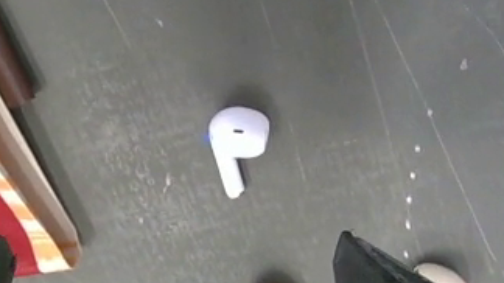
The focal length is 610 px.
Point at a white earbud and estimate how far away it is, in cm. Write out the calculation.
Position in the image: (238, 129)
Edges: (213, 153), (262, 153)
Apparent size = 262 − 213 = 49 px
Real size ≈ 1.5 cm
Distance = focal length × real size / apparent size = 610 × 1.5 / 49 = 18.7 cm
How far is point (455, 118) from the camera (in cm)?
17.3
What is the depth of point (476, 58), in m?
0.164
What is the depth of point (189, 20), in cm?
18.2
